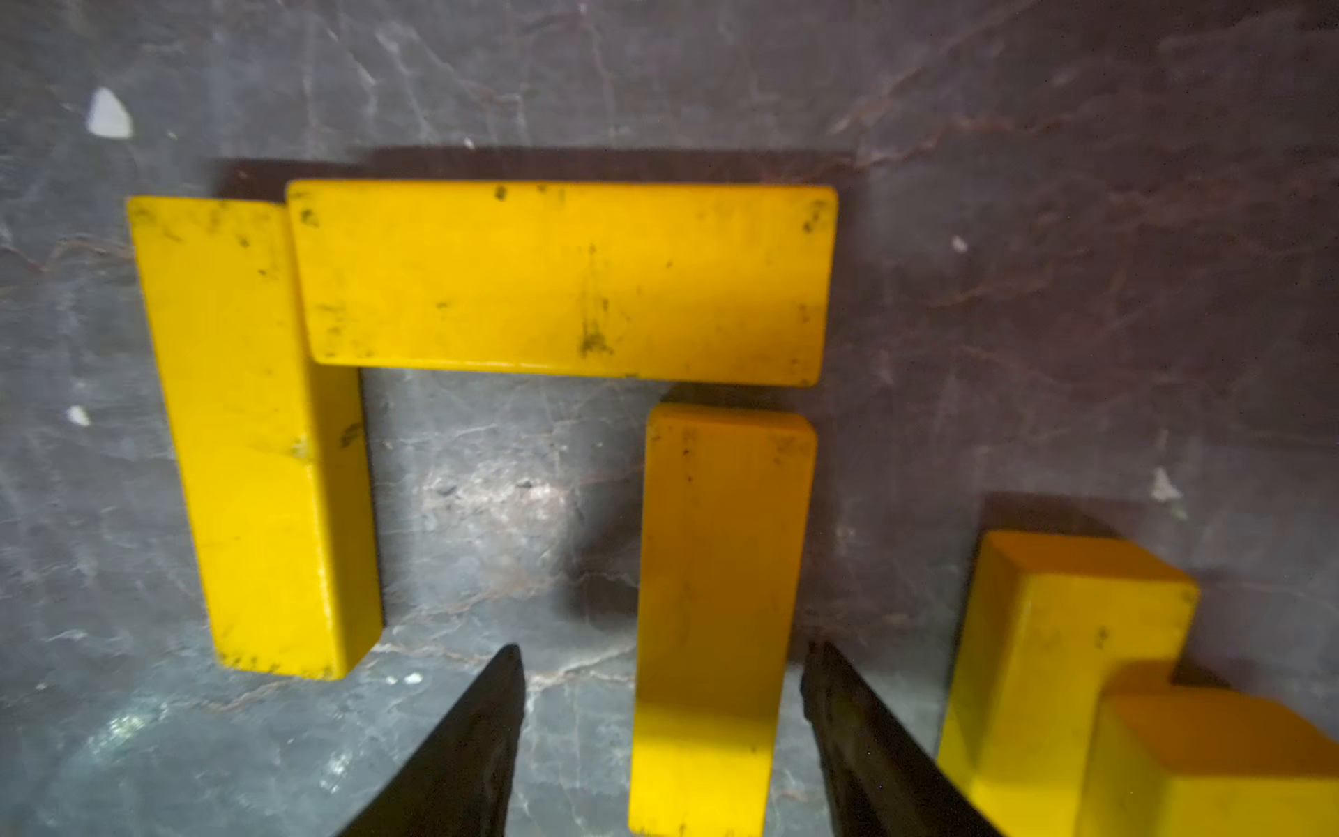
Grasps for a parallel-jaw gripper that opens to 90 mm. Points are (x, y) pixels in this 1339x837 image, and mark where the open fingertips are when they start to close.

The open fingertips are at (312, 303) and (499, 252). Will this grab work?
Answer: No

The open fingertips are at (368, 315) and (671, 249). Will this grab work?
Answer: No

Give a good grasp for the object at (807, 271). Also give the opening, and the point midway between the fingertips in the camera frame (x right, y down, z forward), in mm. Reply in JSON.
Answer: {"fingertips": [[478, 125], [498, 422]], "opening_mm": 52, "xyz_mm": [-34, -23, 92]}

